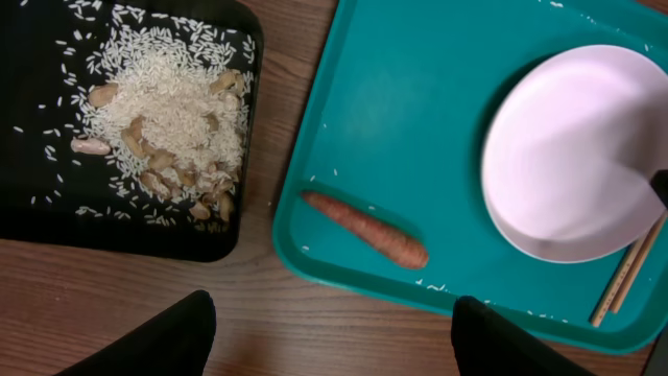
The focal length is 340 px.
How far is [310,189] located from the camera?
29.0 centimetres

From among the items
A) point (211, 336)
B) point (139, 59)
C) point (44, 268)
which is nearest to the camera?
point (211, 336)

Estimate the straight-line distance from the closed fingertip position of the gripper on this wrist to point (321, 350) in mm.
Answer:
265

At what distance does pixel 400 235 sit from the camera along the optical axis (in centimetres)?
28.9

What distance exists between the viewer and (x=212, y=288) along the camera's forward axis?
1.000 feet

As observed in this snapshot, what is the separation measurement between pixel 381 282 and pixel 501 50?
8.90 inches

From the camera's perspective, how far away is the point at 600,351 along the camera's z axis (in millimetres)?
346

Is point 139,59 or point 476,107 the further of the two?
point 476,107

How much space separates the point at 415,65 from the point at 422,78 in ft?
0.040

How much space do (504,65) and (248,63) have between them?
212 mm

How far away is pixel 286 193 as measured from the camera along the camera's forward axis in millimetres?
279

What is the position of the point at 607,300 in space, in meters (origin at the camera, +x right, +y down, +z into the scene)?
(0.280, 0.113, 0.343)

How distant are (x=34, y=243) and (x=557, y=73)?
46.7cm

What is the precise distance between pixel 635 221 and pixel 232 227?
37.8 cm

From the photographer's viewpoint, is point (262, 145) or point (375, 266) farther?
point (375, 266)

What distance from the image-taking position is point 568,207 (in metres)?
0.320

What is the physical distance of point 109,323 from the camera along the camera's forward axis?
0.302 metres

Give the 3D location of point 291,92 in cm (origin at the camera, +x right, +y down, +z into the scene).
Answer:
(-3.5, -7.9, 27.6)

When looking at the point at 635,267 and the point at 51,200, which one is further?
the point at 635,267

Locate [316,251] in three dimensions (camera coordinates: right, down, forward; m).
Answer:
(-0.016, 0.055, 0.304)

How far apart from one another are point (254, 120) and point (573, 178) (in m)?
0.295

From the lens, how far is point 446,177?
0.988 ft

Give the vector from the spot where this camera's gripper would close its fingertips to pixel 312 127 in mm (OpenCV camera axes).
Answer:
(-17, -83, 179)

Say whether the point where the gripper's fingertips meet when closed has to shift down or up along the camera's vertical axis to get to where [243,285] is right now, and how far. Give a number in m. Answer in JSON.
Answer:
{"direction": "down", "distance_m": 0.053}

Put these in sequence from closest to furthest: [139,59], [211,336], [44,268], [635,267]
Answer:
[211,336]
[139,59]
[44,268]
[635,267]

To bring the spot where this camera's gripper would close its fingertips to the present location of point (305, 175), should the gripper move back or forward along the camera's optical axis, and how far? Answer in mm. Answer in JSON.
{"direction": "forward", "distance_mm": 193}

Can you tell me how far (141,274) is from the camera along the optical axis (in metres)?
0.295
